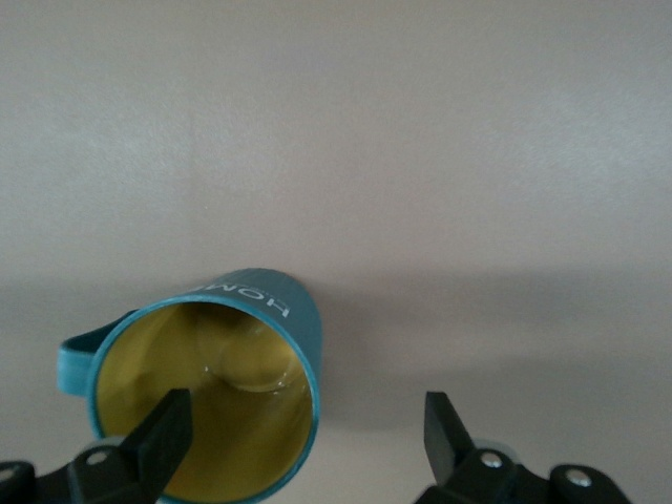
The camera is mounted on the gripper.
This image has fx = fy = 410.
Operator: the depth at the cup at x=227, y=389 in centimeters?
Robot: 23.1
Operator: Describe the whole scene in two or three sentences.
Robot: A blue mug with a yellow interior has its open end facing the camera, against a plain pale beige surface. Two black gripper fingers with silver screws reach in from the bottom edge. Soft shadows fall across the surface beside the mug.
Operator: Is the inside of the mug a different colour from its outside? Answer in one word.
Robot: Yes
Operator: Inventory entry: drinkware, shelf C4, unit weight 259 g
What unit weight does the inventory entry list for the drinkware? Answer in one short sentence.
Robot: The listed unit weight is 259 g.
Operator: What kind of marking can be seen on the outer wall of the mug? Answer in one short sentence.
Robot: It has pale printed lettering on it.
